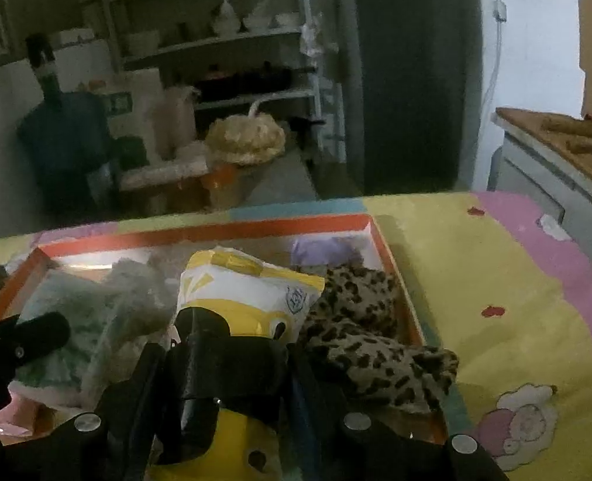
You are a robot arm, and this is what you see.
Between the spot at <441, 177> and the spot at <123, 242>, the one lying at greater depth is the spot at <441, 177>.
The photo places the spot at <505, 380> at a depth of 18 cm.
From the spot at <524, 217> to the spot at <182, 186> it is 82 cm.
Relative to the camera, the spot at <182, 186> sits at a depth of 92 cm.
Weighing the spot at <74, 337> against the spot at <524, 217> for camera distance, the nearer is the spot at <74, 337>.
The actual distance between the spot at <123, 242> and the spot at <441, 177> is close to 206 cm.
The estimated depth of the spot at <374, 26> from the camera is 146 cm.
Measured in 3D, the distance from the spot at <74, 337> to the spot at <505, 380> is 25 cm.
